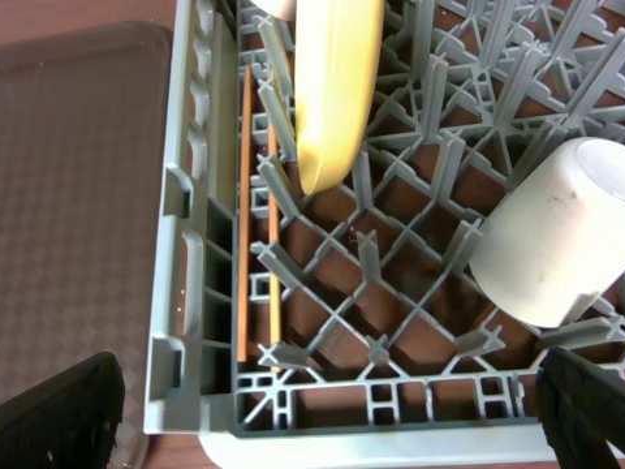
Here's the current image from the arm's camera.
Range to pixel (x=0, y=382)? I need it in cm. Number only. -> 32.3
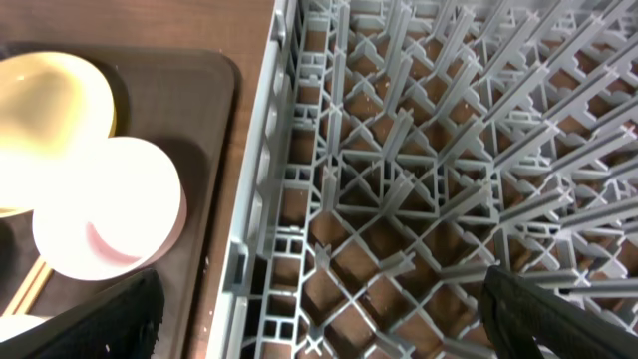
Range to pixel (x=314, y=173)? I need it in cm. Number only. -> 30.4
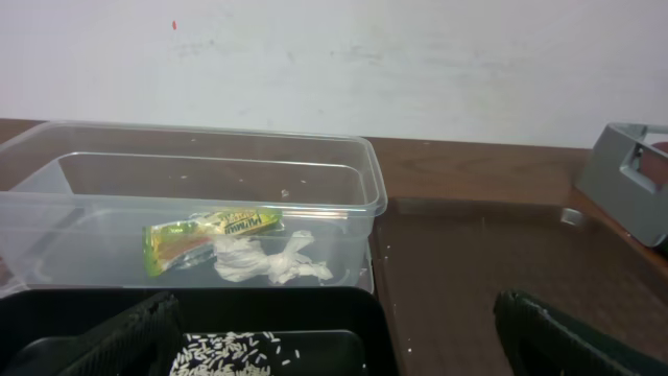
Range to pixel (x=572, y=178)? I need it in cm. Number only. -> 54.3
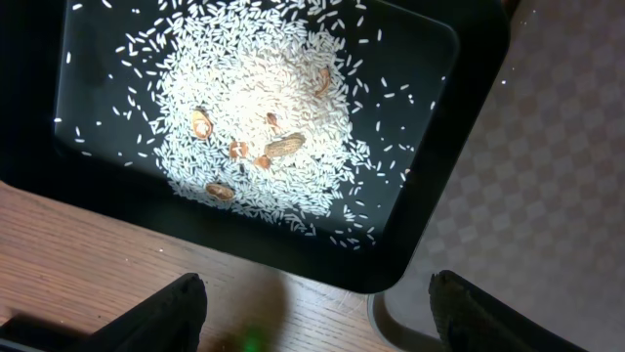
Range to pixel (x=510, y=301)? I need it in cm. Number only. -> 24.9
